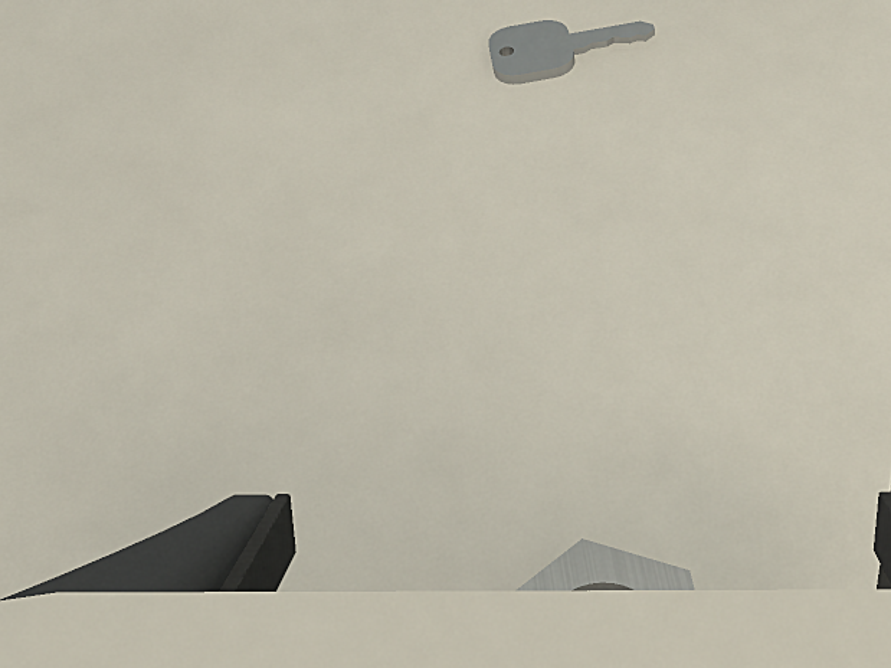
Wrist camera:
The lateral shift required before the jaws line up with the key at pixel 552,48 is 0.8 centimeters to the left.
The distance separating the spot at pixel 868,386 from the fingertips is 8.8 centimeters.
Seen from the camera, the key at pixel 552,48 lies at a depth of 28.3 centimeters.
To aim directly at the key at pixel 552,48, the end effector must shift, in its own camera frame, up.
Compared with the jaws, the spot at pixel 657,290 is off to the right.
